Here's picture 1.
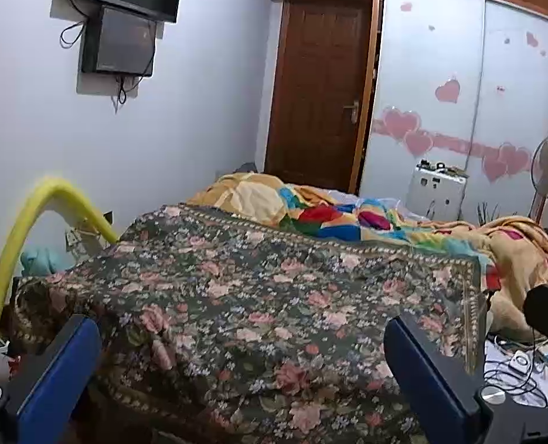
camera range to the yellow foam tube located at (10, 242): 1035 millimetres
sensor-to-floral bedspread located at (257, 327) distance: 668 millimetres
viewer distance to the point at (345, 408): 539 millimetres
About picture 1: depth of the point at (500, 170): 2216 millimetres
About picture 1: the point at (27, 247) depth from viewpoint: 1122 millimetres
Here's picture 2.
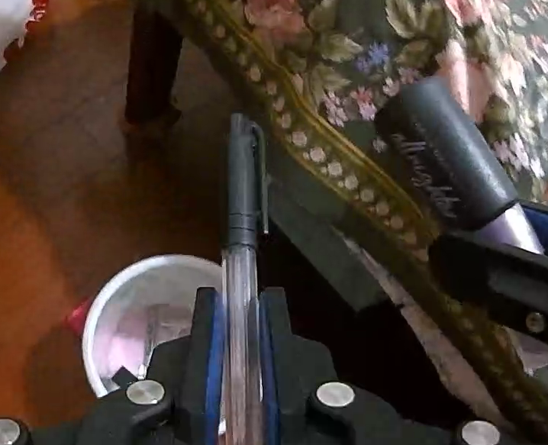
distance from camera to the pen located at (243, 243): 130 millimetres
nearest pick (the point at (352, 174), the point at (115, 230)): The point at (352, 174)
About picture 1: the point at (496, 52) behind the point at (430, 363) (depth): 1902 millimetres
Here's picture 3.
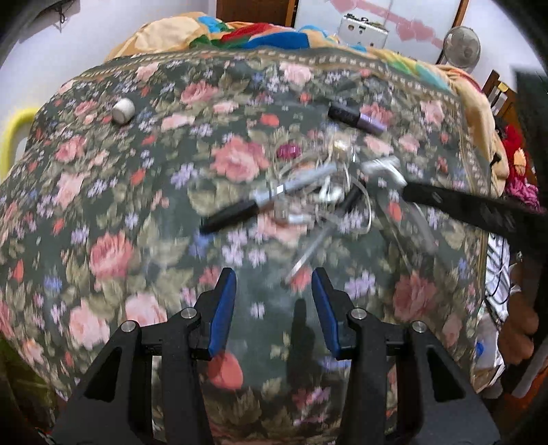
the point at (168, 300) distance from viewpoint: 128 millimetres
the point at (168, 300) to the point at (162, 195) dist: 93 millimetres
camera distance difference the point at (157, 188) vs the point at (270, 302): 37 millimetres
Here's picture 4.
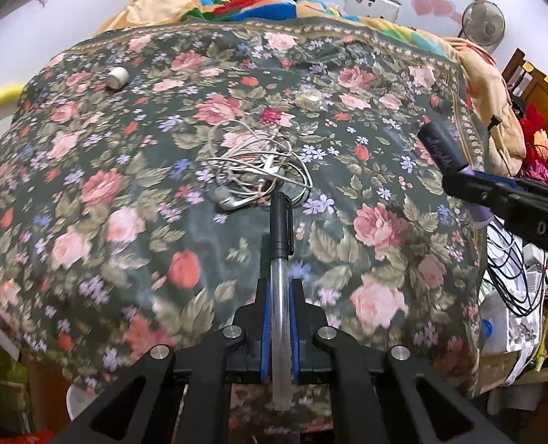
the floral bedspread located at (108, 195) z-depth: 180 millimetres
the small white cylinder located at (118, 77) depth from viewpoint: 253 millimetres
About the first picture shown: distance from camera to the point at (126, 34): 1287 millimetres
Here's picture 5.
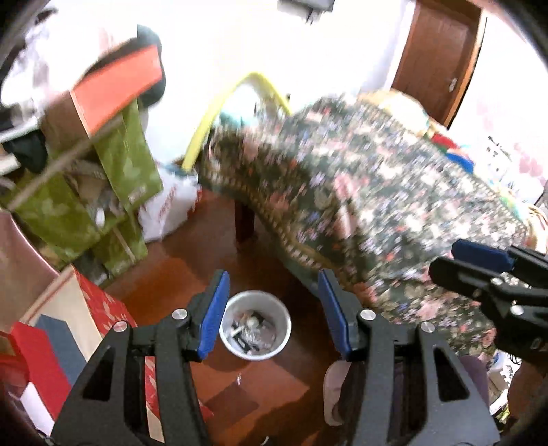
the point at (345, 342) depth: 71 millimetres
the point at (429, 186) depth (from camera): 486 millimetres
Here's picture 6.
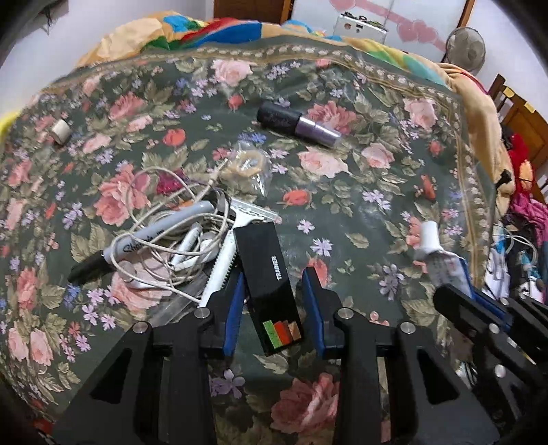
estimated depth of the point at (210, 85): 210 millimetres
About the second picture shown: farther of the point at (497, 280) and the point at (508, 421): The point at (508, 421)
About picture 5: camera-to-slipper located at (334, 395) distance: 475 millimetres
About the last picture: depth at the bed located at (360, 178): 178 millimetres
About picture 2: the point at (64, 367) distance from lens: 546 millimetres
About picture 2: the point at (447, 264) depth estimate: 117 millimetres
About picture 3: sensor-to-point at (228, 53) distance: 277 millimetres
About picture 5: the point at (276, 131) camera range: 501 millimetres
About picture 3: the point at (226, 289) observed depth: 95 millimetres
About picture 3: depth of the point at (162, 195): 170 millimetres
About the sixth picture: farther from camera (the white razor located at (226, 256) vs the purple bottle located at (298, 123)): The purple bottle
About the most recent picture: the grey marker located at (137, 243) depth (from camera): 111 millimetres
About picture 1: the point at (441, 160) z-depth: 2337 millimetres
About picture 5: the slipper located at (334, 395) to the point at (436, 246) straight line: 535 millimetres
